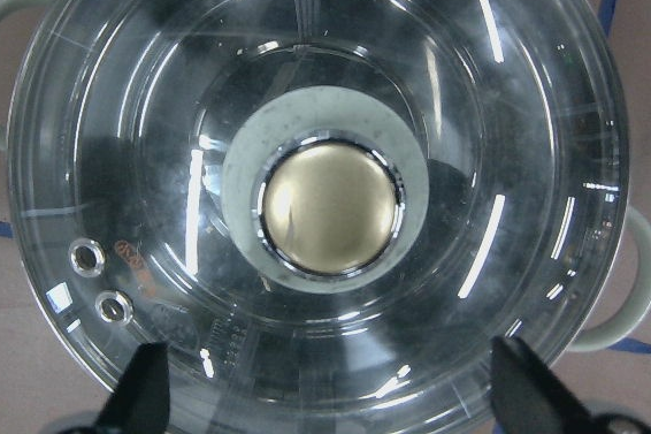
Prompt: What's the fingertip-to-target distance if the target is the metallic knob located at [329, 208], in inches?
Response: 1.7

